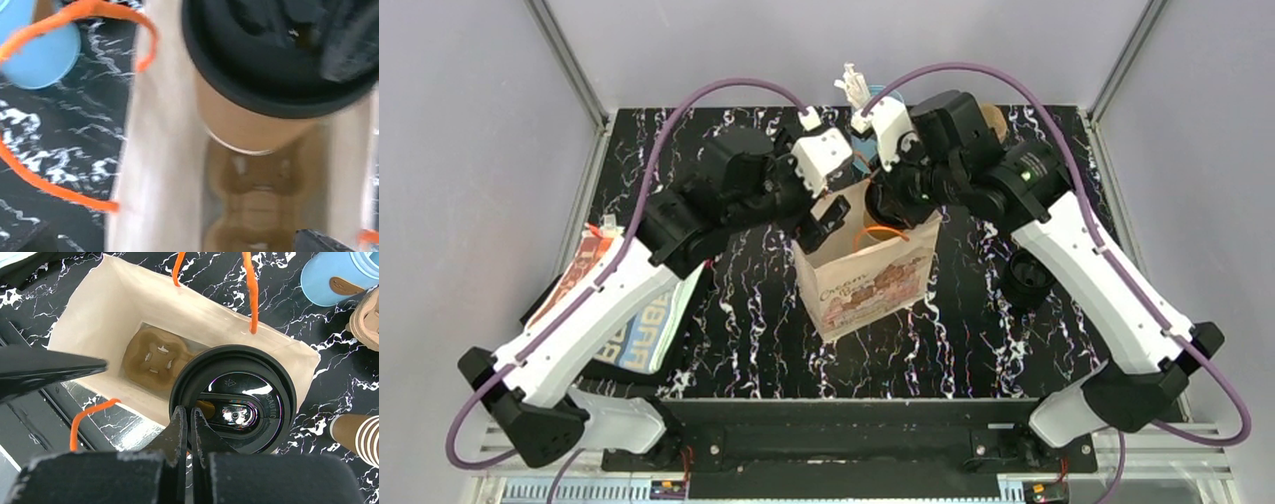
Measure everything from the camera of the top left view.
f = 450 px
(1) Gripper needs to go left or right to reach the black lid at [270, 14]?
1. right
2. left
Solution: 1. right
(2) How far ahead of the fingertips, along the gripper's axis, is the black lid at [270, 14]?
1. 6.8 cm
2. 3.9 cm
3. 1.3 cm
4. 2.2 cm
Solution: 1. 6.8 cm
